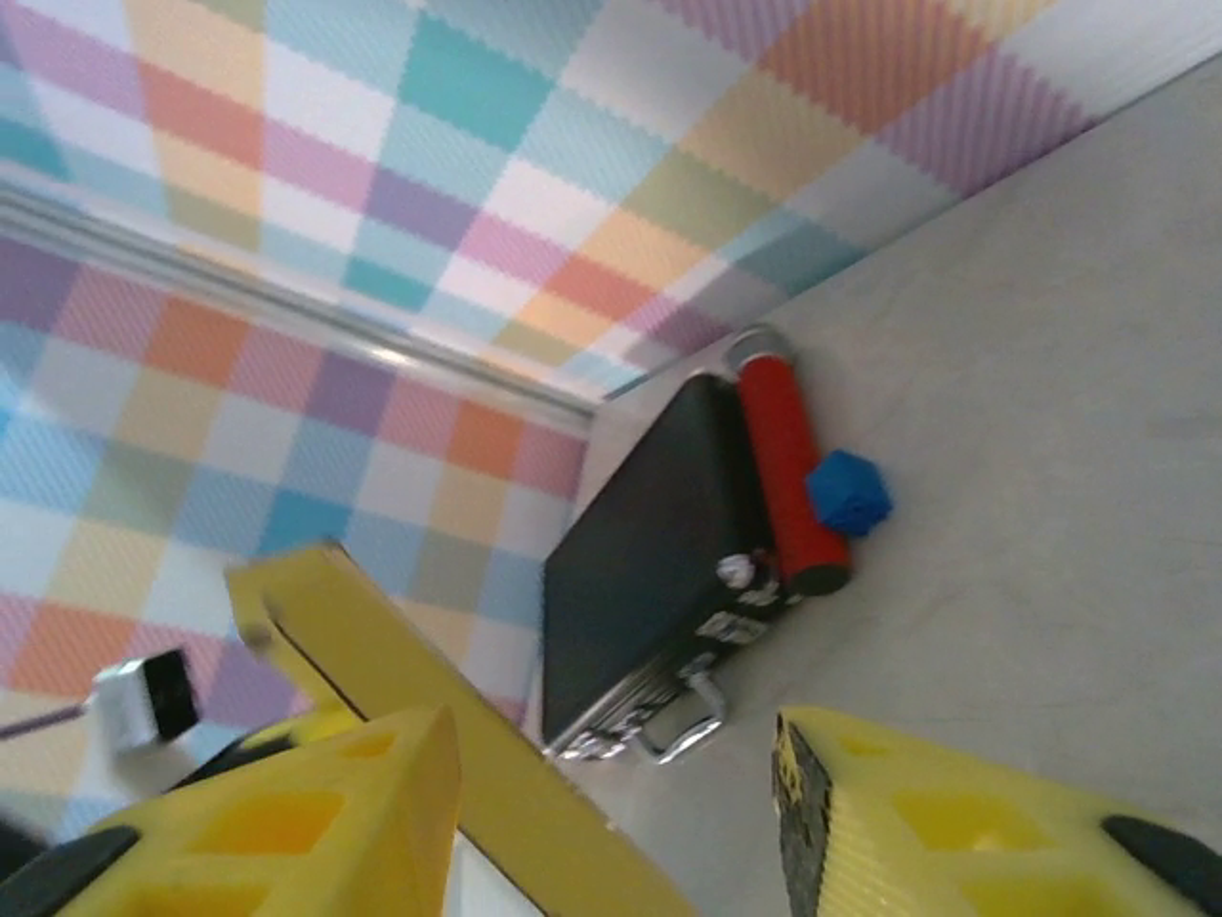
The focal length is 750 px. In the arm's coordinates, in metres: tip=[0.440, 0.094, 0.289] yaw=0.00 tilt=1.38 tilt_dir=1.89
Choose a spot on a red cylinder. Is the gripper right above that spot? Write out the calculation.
Red cylinder: pixel (816, 564)
Going straight down, the gripper lands: right of the picture
Gap right in the picture ≈ -0.177 m
Gap up in the picture ≈ 0.219 m
Picture right, in the arm's axes = (cos(yaw), sin(yaw)) = (cos(0.00), sin(0.00)) = (1.000, 0.000)
Picture up, in the arm's axes = (-sin(yaw), cos(yaw)) = (0.000, 1.000)
Move = gap right * picture right + gap up * picture up = -0.177 * (1.000, 0.000) + 0.219 * (0.000, 1.000) = (-0.177, 0.219) m
Target = tip + move = (0.440, 0.094) + (-0.177, 0.219) = (0.263, 0.313) m
Length of the move = sqrt((-0.177)^2 + 0.219^2) = 0.282 m
Lined up (within 0.02 m)? 0.282 >= 0.02, so no
